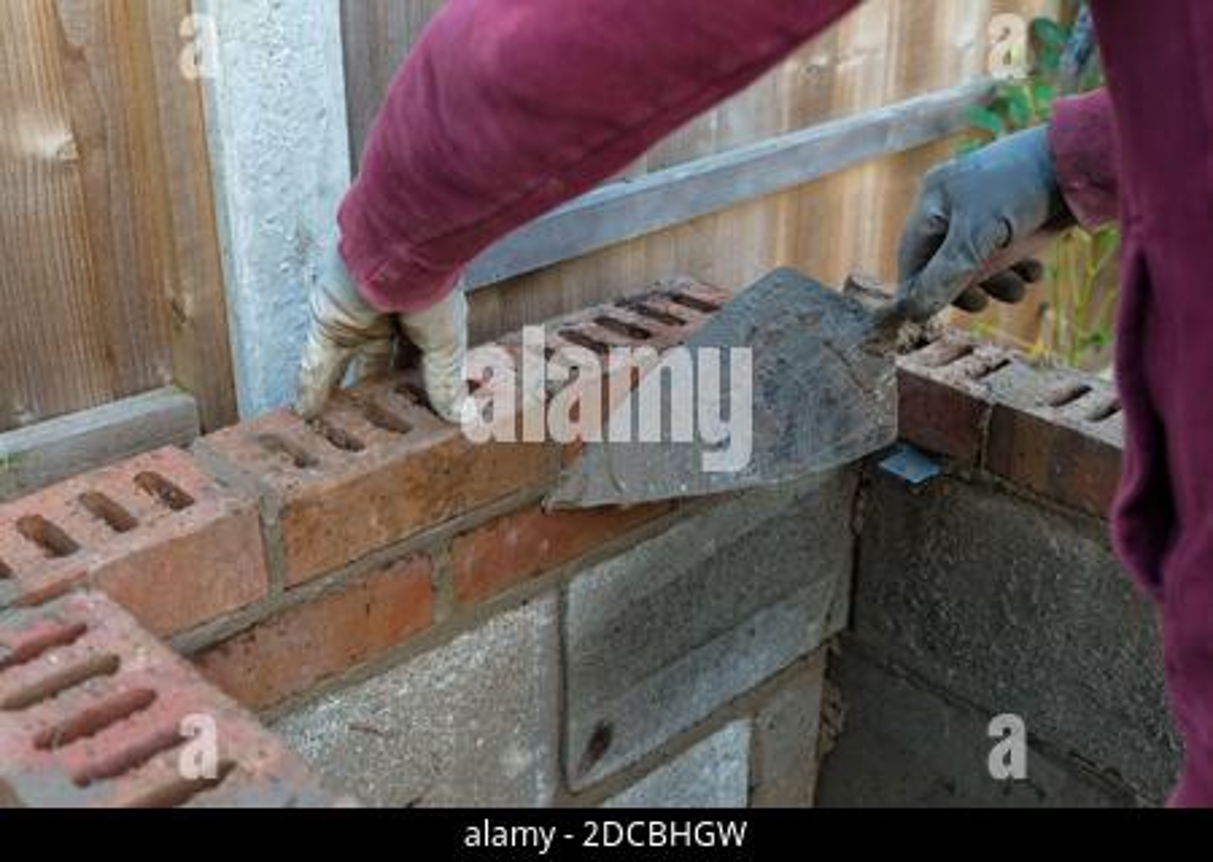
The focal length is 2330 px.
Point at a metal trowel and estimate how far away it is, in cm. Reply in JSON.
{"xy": [783, 386], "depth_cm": 176.1}
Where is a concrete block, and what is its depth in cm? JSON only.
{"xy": [1017, 620], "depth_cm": 192.7}
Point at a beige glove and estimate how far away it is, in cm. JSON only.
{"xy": [376, 348], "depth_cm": 159.2}
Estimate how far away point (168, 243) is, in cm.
162.0
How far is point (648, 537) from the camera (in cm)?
186.5
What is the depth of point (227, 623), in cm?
158.8
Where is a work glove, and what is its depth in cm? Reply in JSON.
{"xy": [982, 227], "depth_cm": 168.2}
